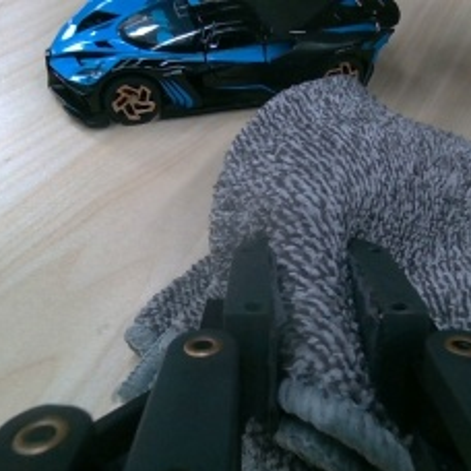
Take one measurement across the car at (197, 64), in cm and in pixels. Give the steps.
Actual span ≈ 13.8 cm
Edge pixels: (46, 64), (372, 64)
Span in pixels = 372 - 46 = 326 px
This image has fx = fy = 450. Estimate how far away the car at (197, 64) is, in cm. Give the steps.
Distance = focal length * actual span / span in pixels = 450 * 13.8 / 326 = 19.0 cm
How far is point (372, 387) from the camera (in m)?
0.075
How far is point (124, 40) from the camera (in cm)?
18.3
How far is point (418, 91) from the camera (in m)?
0.221
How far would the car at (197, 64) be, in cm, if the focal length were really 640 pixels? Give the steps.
Distance = focal length * actual span / span in pixels = 640 * 13.8 / 326 = 27.1 cm
